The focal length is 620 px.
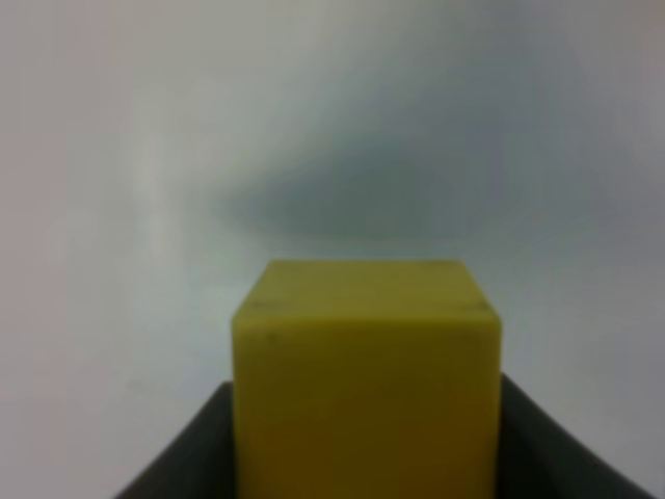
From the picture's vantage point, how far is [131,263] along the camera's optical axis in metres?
0.20

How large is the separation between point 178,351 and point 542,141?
135mm

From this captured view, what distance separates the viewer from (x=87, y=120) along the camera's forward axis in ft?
0.64

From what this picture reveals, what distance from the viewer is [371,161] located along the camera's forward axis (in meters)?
0.19

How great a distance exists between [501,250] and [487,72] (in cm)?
5.5

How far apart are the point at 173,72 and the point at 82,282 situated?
0.07m

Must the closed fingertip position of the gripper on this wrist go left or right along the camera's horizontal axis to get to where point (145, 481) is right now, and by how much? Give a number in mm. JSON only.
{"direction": "left", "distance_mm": 35}

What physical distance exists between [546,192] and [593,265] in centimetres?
2.8

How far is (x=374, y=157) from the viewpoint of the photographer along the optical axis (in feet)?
0.64

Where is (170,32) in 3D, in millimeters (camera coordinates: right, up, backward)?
(-47, 65, -187)

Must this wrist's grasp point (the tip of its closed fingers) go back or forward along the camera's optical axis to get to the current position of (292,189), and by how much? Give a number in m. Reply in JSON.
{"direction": "forward", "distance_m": 0.077}

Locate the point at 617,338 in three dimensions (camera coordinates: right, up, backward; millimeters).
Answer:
(93, -27, -205)

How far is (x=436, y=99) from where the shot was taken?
0.19 meters

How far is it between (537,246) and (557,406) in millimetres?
54

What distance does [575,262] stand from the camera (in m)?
0.20

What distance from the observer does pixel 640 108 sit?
0.19 metres

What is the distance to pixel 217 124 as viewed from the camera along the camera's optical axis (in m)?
0.19

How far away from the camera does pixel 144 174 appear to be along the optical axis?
19.7 cm

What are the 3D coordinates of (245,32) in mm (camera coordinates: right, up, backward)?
(-25, 65, -186)

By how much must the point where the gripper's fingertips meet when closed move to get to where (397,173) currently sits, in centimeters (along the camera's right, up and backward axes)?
(1.6, 5.6, -7.5)

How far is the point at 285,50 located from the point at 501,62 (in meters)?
0.06

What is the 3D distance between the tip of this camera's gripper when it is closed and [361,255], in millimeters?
86
